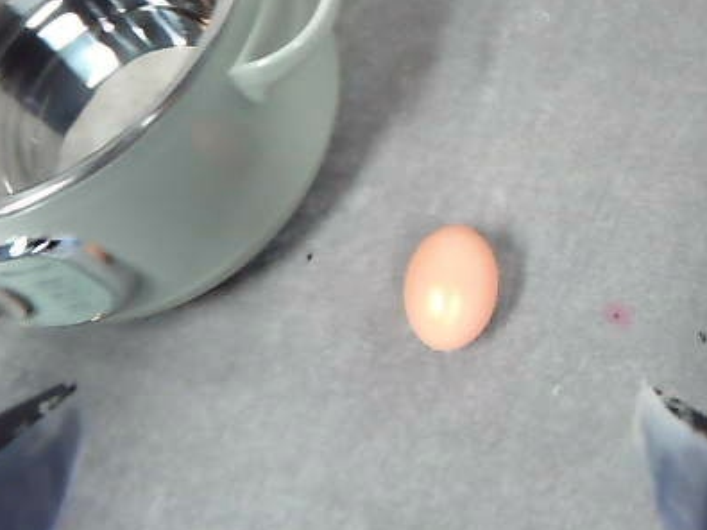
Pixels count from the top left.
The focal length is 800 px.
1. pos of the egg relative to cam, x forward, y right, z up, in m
[0.360, 0.034, -0.009]
